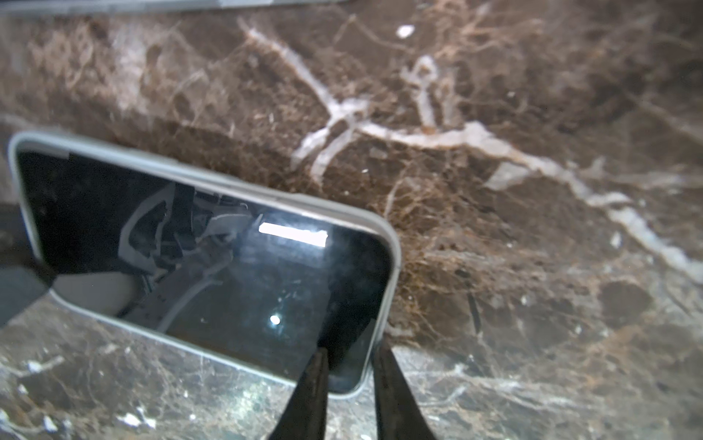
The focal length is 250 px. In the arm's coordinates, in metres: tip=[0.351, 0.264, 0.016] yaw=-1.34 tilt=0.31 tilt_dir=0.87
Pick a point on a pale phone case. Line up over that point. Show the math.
Pale phone case: pixel (394, 248)
Where the gripper would land: (349, 356)
Offset right in the picture ≈ 0.015 m
Offset up in the picture ≈ 0.040 m
Picture right, in the arm's axes = (cos(yaw), sin(yaw)) = (cos(-1.34), sin(-1.34)) = (0.229, -0.973)
Picture up, in the arm's axes = (-sin(yaw), cos(yaw)) = (0.973, 0.229)
Move = offset right × picture right + offset up × picture up = 0.015 × (0.229, -0.973) + 0.040 × (0.973, 0.229) = (0.042, -0.005) m
New position = tip + move = (0.351, 0.264) + (0.042, -0.005) = (0.393, 0.259) m
Length of the move = √(0.042² + (-0.005)²) = 0.042 m
Lined up before the move (within 0.02 m)? 0.042 ≥ 0.02, so no
